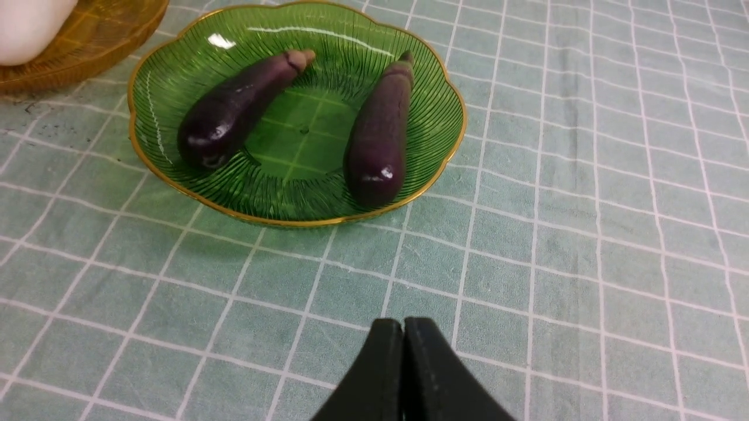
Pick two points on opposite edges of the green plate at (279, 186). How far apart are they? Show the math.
True span ≈ 24.5 cm
Edge pixels: (130, 126), (462, 102)
Span in pixels = √((462 − 130)² + (126 − 102)²) = 333 px
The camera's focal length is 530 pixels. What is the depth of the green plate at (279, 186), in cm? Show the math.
Depth = focal length × true span / span in pixels = 530 × 24.5 / 333 = 39.0 cm
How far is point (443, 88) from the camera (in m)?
0.44
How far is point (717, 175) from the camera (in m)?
0.46
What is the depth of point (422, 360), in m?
0.09
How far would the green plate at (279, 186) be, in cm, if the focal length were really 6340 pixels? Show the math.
Depth = focal length × true span / span in pixels = 6340 × 24.5 / 333 = 466.5 cm
